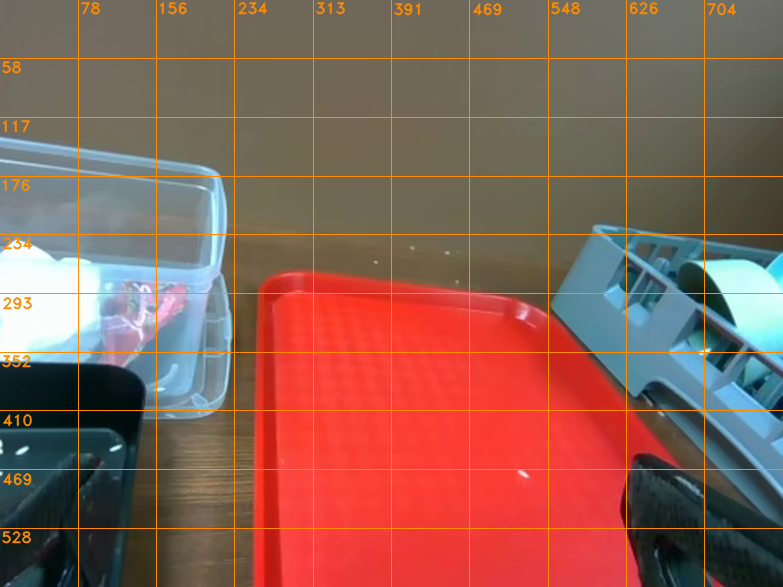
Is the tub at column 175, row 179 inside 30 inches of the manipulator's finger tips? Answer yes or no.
Yes.
